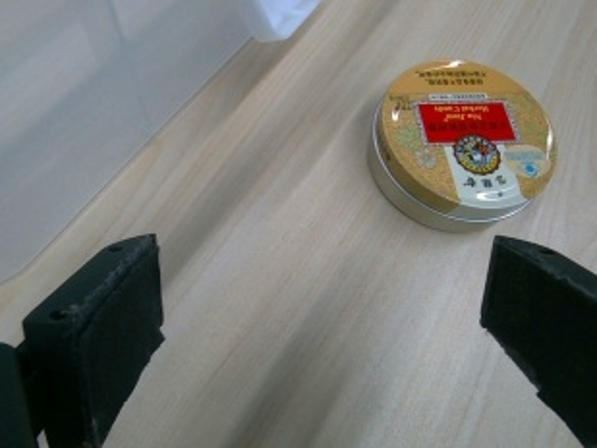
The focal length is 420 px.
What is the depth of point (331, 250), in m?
0.162
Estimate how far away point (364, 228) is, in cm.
16.7
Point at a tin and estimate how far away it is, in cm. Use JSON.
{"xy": [460, 145], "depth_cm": 15.7}
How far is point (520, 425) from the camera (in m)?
0.144
